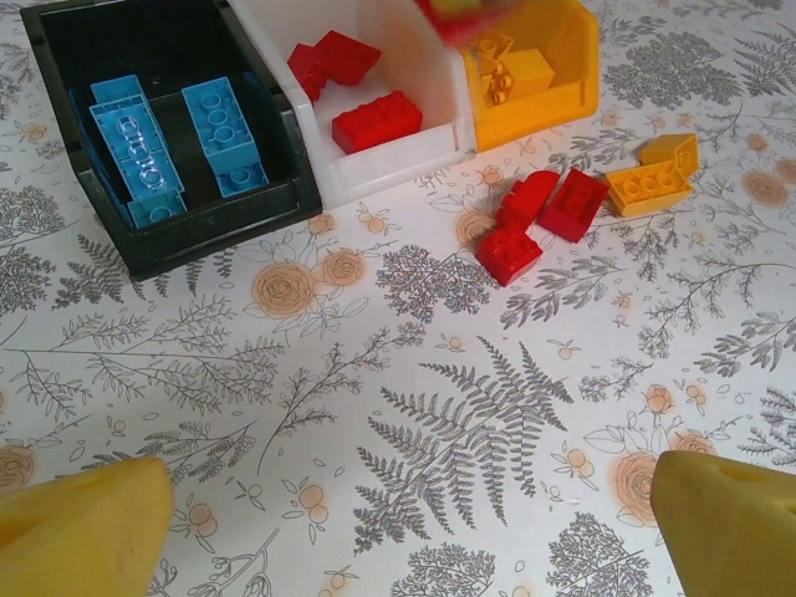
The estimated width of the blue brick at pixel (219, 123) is 3.2 cm.
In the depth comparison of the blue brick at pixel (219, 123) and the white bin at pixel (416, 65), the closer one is the blue brick.
